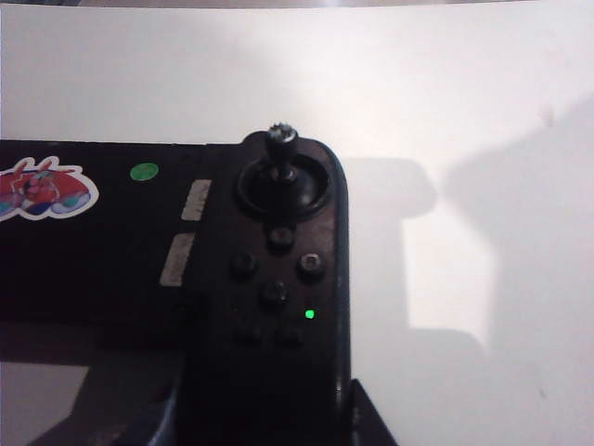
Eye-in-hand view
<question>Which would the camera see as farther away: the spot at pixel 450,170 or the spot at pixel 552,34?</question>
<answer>The spot at pixel 552,34</answer>
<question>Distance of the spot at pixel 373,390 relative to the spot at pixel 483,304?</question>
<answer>0.050 metres</answer>
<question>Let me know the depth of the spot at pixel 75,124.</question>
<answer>0.213 metres</answer>
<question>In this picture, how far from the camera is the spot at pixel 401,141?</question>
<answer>0.199 metres</answer>
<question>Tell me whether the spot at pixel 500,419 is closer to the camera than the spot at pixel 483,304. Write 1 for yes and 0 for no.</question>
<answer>1</answer>
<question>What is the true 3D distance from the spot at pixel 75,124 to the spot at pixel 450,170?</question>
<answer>0.183 metres</answer>
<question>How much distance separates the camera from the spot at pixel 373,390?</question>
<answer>0.131 metres</answer>
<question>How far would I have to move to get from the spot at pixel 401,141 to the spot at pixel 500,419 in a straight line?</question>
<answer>0.121 metres</answer>
